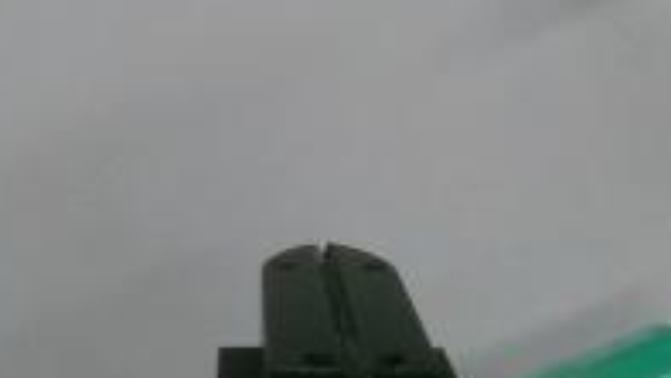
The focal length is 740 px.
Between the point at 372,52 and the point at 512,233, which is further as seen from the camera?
the point at 372,52

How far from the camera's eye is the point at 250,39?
0.200m

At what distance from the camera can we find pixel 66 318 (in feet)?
0.487

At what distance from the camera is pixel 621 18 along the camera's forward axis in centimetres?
22.0

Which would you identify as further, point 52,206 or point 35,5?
point 35,5

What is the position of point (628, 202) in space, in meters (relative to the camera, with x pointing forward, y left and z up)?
(0.183, -0.068, -0.004)

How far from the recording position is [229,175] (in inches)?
6.86

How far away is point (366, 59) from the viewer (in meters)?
0.200

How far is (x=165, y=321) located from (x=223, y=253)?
0.020 metres

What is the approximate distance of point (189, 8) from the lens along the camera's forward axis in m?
0.204

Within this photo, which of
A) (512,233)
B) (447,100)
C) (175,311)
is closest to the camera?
(175,311)

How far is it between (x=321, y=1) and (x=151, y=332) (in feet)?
0.353

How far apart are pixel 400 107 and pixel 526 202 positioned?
0.039 meters

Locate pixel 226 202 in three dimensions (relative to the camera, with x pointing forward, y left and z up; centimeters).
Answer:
(17.0, 2.5, -0.3)

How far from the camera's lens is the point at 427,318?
6.25 inches

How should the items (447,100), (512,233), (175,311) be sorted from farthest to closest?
1. (447,100)
2. (512,233)
3. (175,311)

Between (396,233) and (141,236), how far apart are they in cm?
5.8

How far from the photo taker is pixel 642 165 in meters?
0.190

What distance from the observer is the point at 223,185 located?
17.3 cm

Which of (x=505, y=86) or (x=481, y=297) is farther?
(x=505, y=86)

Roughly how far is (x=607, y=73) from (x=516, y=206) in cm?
5.3

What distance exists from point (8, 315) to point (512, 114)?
0.130m

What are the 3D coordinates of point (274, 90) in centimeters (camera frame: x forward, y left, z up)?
(19.1, 1.6, 2.5)
